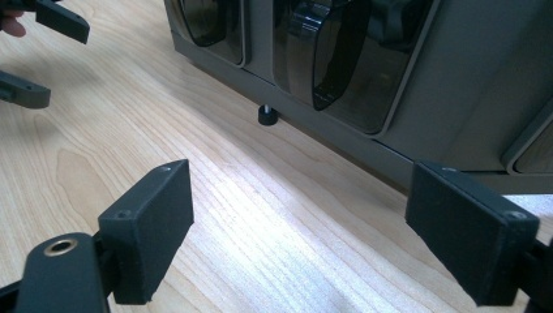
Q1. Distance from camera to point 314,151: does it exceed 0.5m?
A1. no

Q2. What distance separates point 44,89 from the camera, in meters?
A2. 0.236m

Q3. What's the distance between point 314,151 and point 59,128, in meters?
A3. 0.225m

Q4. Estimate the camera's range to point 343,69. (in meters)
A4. 0.168m

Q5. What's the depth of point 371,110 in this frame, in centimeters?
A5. 17.3cm

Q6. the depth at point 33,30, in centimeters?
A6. 38.5cm

